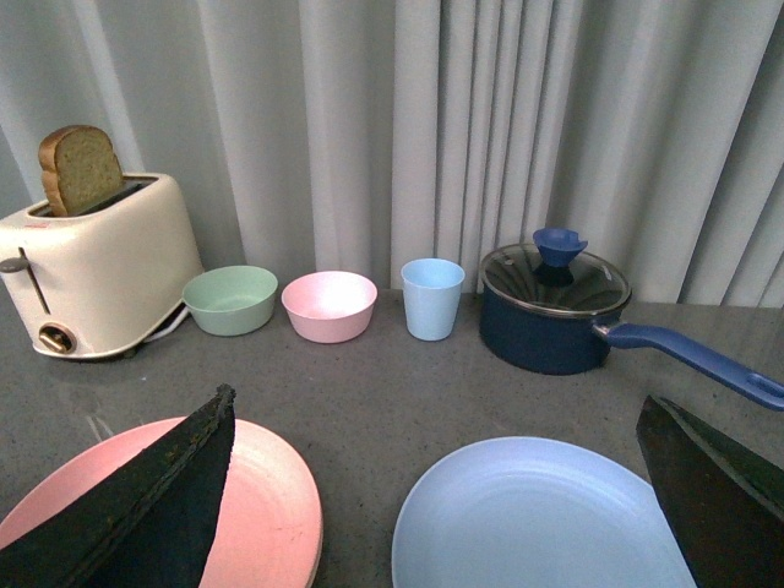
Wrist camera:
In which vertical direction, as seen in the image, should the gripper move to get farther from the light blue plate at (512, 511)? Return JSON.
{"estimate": "up"}
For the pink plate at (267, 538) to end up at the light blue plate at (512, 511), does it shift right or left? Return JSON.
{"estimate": "right"}
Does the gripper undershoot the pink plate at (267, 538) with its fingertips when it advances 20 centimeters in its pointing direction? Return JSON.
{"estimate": false}
